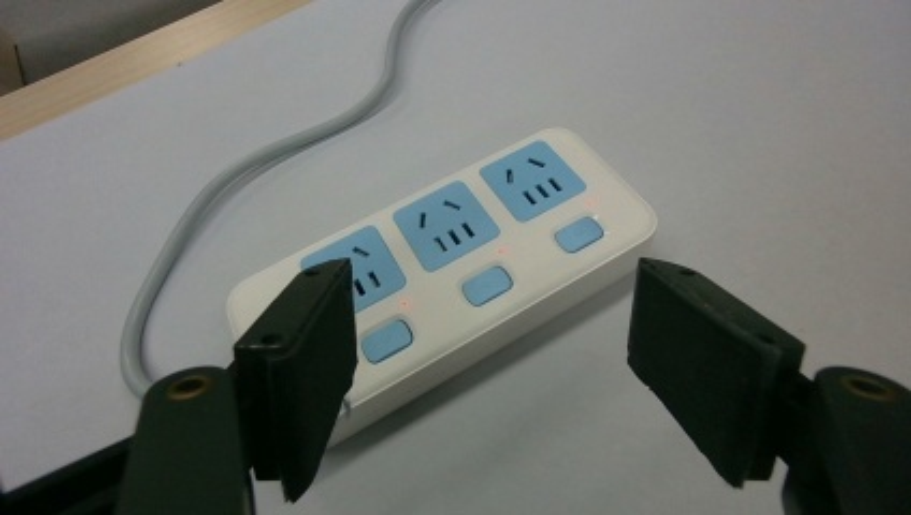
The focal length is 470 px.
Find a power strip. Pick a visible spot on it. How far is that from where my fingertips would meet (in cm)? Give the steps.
Where the fingertips would meet: at (495, 288), depth ≈ 11.4 cm
Power strip: at (480, 256), depth ≈ 18.2 cm
Ahead = object depth - fingertip depth = 18.2 - 11.4 = 6.8 cm
Right of the fingertips ≈ 0.0 cm
Down from the fingertips ≈ -0.8 cm
Total distance = √(ahead² + right² + down²) = √(6.8² + 0.0² + (-0.8)²) = 6.8 cm
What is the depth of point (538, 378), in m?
0.185
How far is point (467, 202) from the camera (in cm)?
19.5
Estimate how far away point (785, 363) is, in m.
0.067
